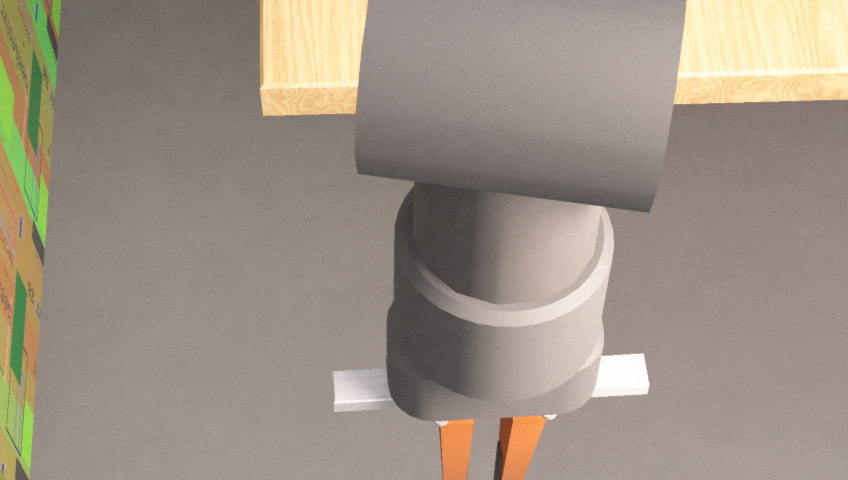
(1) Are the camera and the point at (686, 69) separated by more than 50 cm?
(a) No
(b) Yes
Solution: b
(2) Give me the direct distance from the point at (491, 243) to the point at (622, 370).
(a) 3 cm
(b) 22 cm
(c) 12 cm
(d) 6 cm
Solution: c
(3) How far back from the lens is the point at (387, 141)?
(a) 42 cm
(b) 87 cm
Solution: a
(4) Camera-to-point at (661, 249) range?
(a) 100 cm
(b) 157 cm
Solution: b
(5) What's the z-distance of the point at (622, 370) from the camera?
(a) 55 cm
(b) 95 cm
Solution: a
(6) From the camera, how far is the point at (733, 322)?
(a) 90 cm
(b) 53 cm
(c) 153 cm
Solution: c
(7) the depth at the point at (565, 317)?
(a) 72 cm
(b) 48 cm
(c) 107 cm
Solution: b
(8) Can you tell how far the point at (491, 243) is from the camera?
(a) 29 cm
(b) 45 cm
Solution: b
